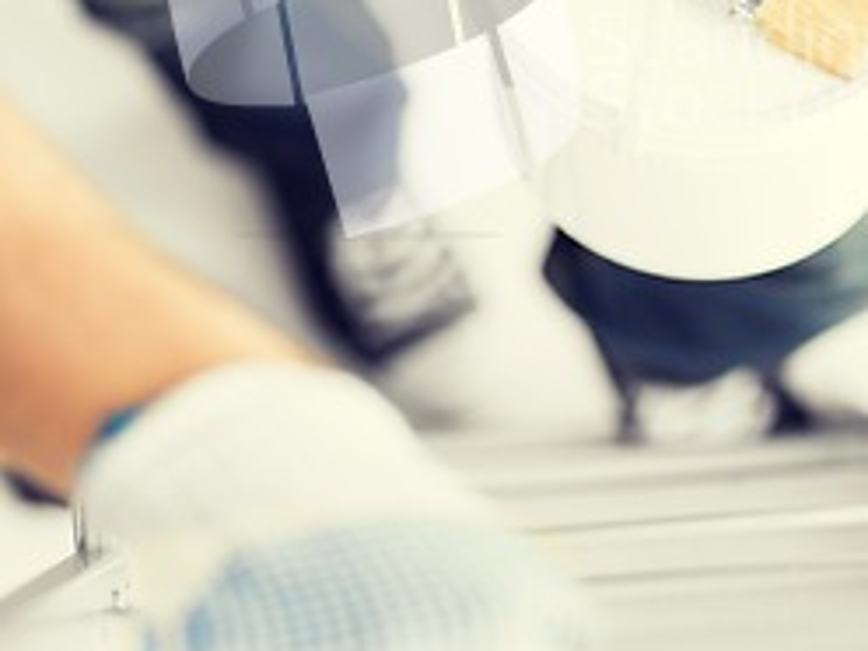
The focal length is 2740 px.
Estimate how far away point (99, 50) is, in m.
1.22
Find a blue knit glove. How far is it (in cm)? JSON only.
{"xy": [330, 596], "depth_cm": 72.0}
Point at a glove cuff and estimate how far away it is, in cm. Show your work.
Position in the image: (257, 470)
Opposite edges: (82, 498), (421, 446)
Size in pixels = √((421 − 82)² + (498 − 446)²) = 343 px
Real size ≈ 9.3 cm
Depth = focal length × real size ÷ size in pixels = 2740 × 9.3 ÷ 343 = 74.3 cm
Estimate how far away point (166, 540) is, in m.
0.74
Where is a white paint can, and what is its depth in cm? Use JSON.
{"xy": [719, 78], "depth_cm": 104.0}
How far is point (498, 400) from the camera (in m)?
1.20
